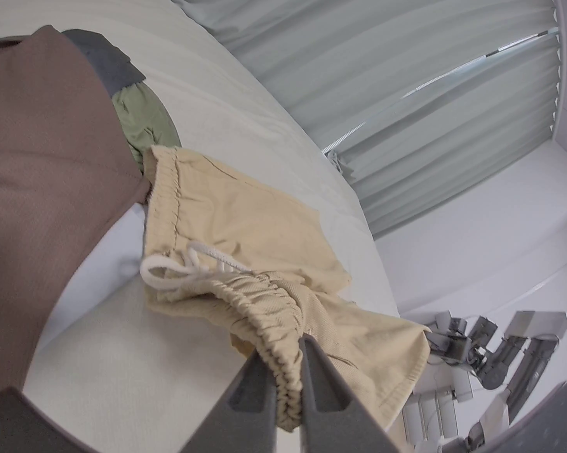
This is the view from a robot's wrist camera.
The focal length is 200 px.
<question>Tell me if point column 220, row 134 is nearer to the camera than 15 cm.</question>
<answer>no</answer>
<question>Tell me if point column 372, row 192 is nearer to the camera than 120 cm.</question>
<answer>no</answer>
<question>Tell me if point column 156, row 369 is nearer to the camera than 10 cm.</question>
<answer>no</answer>
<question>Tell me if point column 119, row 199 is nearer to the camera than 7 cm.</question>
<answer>no</answer>
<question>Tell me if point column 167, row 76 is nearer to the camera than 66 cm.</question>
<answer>yes</answer>
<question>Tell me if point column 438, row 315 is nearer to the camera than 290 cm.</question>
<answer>yes</answer>
